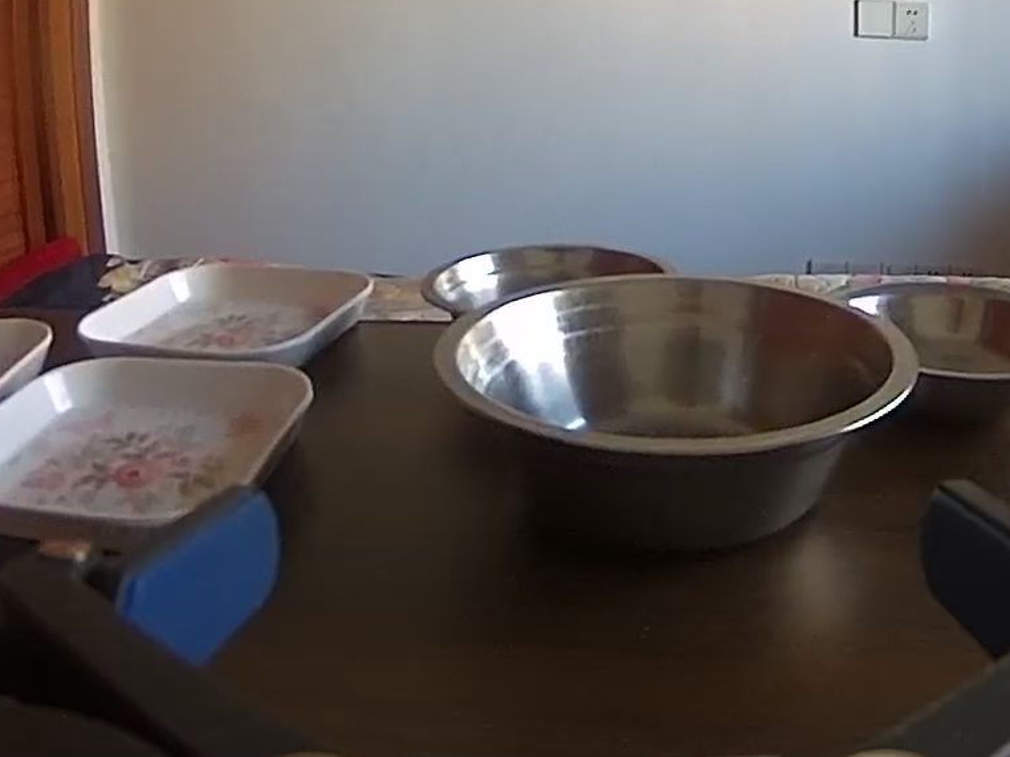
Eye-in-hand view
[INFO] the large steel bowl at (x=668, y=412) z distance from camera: 39.9 centimeters
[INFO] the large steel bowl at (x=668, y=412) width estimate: 12.6 centimeters
